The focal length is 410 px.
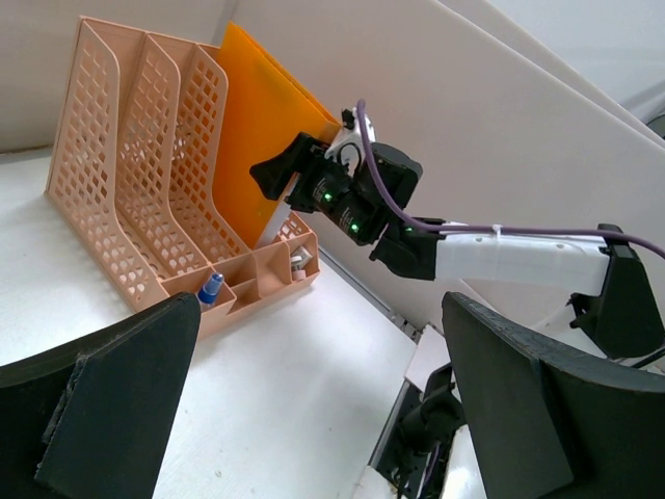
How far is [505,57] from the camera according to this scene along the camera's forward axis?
2.194 feet

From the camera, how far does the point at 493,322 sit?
0.11 metres

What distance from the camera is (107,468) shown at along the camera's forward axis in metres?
0.09

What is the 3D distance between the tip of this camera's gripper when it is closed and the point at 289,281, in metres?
0.56

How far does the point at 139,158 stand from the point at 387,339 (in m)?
0.54

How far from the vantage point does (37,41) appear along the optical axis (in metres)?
0.56

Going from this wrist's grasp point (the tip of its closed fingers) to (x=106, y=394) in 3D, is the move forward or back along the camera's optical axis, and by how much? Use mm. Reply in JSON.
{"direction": "back", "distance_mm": 60}

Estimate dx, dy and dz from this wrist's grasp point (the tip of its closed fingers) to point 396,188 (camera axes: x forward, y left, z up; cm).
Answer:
(31.8, -7.6, 9.3)

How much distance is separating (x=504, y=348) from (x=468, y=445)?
0.73 metres

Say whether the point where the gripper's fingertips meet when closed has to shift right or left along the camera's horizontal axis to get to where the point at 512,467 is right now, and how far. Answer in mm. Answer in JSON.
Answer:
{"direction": "right", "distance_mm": 47}

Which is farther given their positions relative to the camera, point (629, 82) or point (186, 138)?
point (629, 82)

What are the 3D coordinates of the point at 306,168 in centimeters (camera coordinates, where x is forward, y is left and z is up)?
(53.6, 3.9, 11.4)

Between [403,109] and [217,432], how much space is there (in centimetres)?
62.3

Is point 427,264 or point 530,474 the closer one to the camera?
point 530,474

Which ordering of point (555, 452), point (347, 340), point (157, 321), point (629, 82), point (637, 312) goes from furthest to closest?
1. point (629, 82)
2. point (347, 340)
3. point (637, 312)
4. point (157, 321)
5. point (555, 452)

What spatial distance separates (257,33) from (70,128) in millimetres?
449

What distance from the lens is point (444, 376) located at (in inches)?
24.35

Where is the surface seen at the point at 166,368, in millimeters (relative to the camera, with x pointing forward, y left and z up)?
(121, 51, -34)

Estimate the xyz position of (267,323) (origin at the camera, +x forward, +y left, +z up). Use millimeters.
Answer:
(668, 112, -112)

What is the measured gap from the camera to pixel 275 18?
792 millimetres

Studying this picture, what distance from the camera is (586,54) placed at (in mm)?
1495

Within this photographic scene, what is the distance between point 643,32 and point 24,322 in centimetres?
192.8

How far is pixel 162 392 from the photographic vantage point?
118mm

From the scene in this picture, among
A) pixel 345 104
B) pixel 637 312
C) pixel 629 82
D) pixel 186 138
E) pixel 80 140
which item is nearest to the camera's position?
pixel 637 312

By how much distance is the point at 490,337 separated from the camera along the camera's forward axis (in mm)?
104

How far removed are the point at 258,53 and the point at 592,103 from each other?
53.2 cm

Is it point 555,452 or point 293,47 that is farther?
point 293,47
